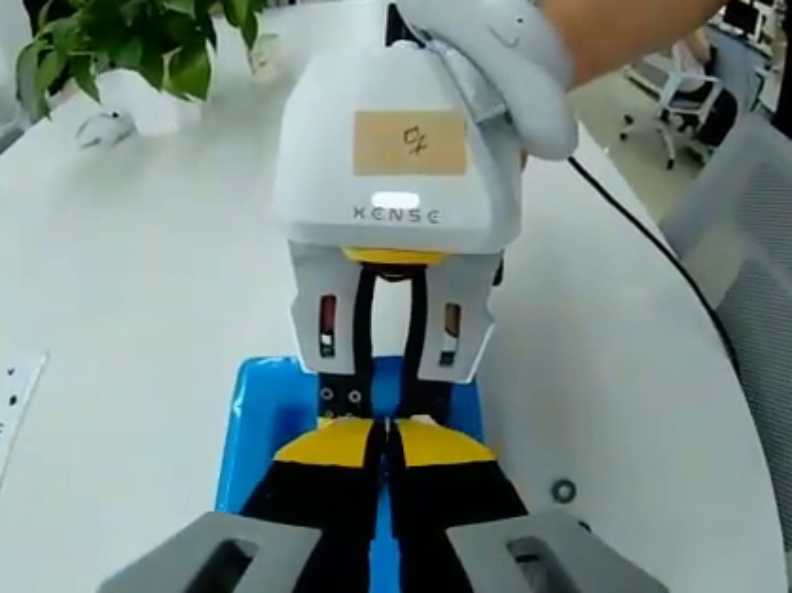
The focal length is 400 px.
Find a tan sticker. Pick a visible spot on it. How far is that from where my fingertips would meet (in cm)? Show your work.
Where the fingertips would meet: pixel (393, 427), depth ≈ 11.6 cm
Tan sticker: pixel (396, 143), depth ≈ 8.7 cm
Ahead = object depth − fingertip depth = 8.7 − 11.6 = -2.9 cm
Right of the fingertips ≈ 0.0 cm
Down from the fingertips ≈ -8.0 cm
Distance = √(ahead² + right² + down²) = √((-2.9)² + 0.0² + (-8.0)²) = 8.5 cm
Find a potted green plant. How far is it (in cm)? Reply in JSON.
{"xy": [143, 6], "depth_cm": 34.6}
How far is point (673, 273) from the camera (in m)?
0.30
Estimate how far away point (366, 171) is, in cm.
8.7
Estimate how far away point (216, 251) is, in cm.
33.8
